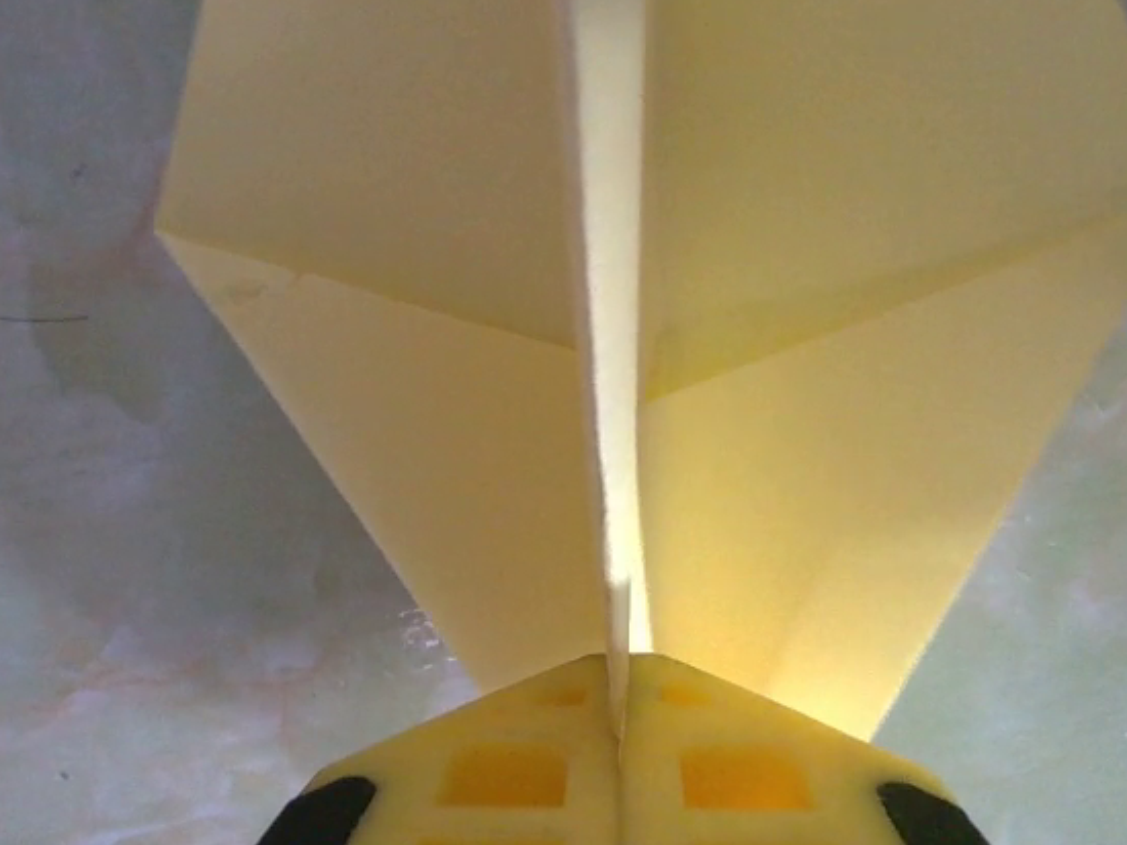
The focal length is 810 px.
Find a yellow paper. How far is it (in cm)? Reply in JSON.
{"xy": [679, 259], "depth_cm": 8.9}
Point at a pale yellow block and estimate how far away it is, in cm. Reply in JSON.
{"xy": [441, 423], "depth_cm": 9.4}
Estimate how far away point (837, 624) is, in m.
0.099
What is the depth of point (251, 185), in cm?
8.9
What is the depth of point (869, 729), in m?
0.105
